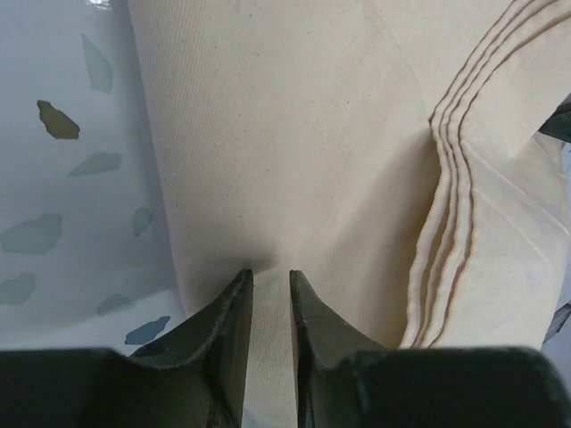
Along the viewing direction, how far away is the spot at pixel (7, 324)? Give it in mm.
115

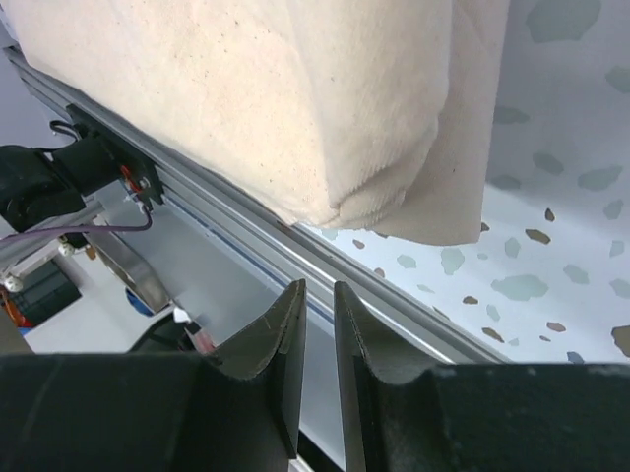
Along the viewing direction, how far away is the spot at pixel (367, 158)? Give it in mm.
81

